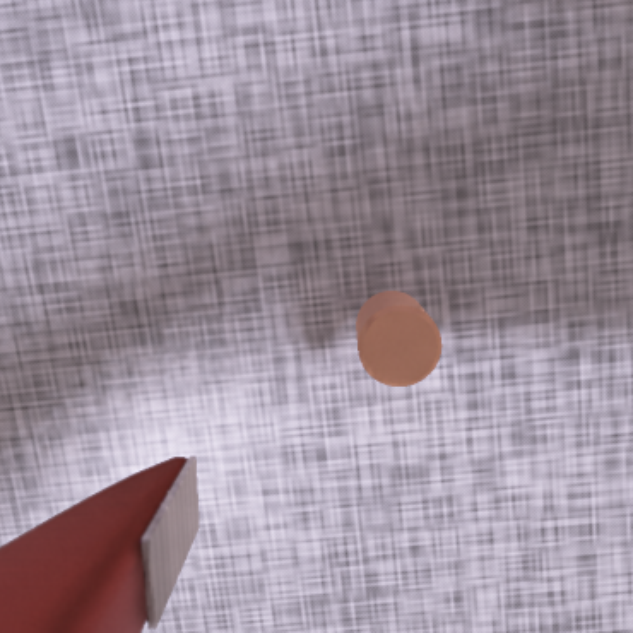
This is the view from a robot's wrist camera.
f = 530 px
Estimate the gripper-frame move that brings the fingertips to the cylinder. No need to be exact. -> left 5 millimeters; up 27 millimeters; forward 31 millimeters
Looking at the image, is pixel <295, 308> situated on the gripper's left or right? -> left
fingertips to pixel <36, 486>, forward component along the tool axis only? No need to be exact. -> around 60 millimeters
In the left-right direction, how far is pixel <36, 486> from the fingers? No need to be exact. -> left 126 millimeters
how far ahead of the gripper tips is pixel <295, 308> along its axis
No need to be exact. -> around 63 millimeters
